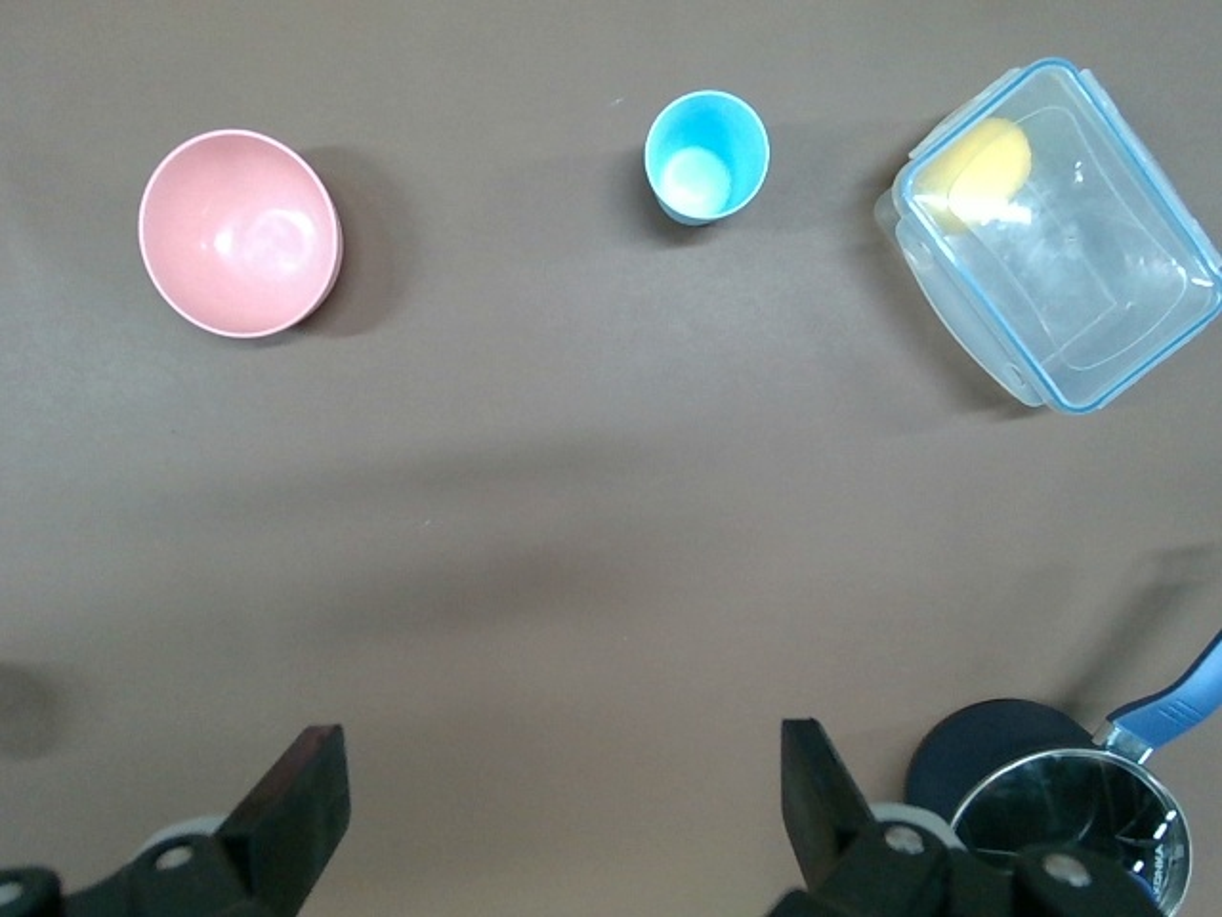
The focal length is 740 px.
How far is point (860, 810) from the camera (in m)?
0.115
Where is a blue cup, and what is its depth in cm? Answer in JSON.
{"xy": [707, 144], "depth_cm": 51.3}
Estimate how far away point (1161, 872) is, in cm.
52.5
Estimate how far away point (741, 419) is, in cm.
55.2
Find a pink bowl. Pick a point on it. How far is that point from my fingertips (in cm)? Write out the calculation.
Where the fingertips would meet: pixel (567, 730), depth ~ 16.4 cm
Pink bowl: pixel (239, 224), depth ~ 52.3 cm
Forward = object depth - fingertip depth = 52.3 - 16.4 = 35.9 cm
Right of the fingertips ~ -25.7 cm
Down from the fingertips ~ -22.9 cm
Distance = sqrt(forward**2 + right**2 + down**2) = sqrt(35.9**2 + (-25.7)**2 + (-22.9)**2) = 49.7 cm
